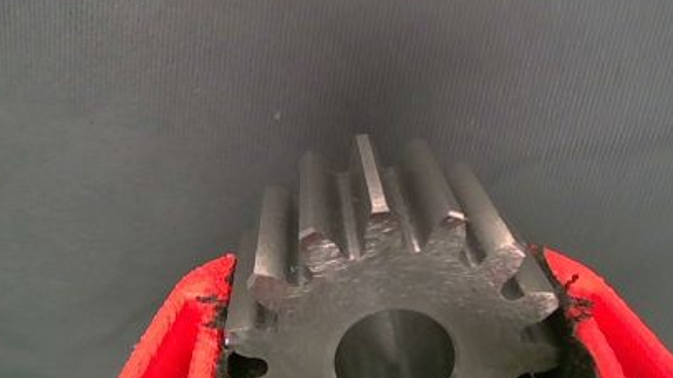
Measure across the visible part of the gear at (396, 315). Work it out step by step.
Real size ≈ 4.2 cm
Endpoints: (236, 271), (555, 360)
Size in the image = √((555 − 236)² + (360 − 271)²) = 331 px
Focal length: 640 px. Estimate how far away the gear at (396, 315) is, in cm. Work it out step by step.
Distance from the camera = focal length × real size ÷ size in the image = 640 × 4.2 ÷ 331 = 8.1 cm
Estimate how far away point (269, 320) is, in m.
0.078
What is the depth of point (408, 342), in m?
0.085
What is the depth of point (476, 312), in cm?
7.6
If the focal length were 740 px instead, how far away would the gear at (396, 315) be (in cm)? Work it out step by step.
Distance from the camera = focal length × real size ÷ size in the image = 740 × 4.2 ÷ 331 = 9.4 cm
